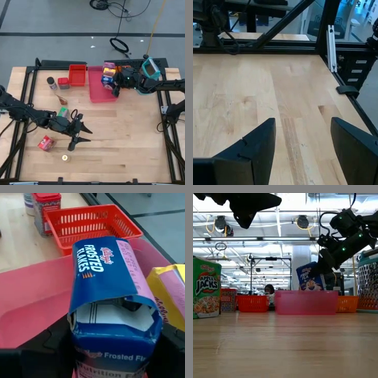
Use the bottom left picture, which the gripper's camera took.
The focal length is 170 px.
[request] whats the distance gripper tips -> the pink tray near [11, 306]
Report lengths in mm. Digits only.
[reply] 175
